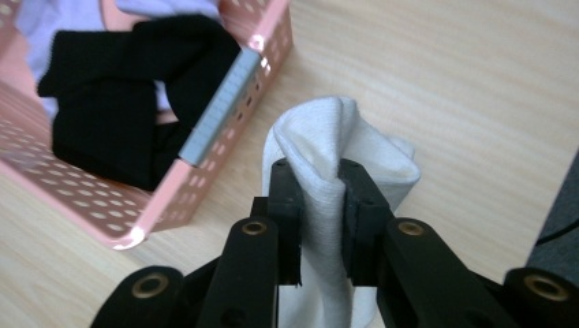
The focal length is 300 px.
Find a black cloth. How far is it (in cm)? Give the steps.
Position in the image: (178, 51)
Endpoints: (75, 164), (161, 20)
Size in pixels = sqrt((161 - 75)^2 + (164 - 20)^2) = 168 px
True size: about 14.2 cm
Depth = focal length * true size / size in pixels = 300 * 14.2 / 168 = 25.4 cm
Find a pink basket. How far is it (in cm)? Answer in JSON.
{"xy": [119, 212], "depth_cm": 21.1}
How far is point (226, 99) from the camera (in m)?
0.177
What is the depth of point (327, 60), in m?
0.261
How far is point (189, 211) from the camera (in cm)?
23.9
